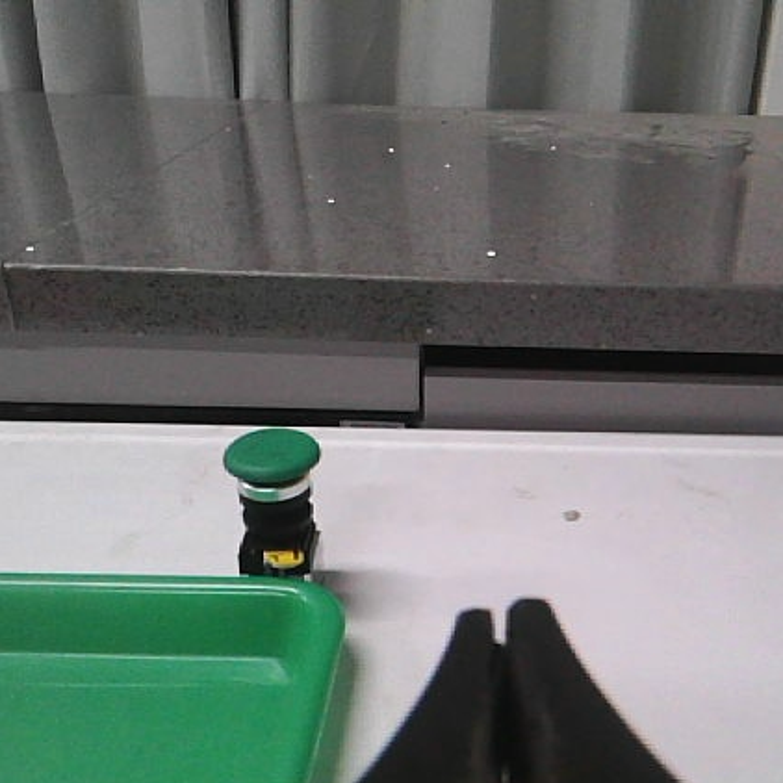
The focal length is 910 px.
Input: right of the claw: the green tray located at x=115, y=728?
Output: No.
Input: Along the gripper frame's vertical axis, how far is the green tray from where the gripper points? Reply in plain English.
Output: Just 15.4 centimeters down.
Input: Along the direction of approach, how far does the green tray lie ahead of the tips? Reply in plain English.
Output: Estimated 18.1 centimeters.
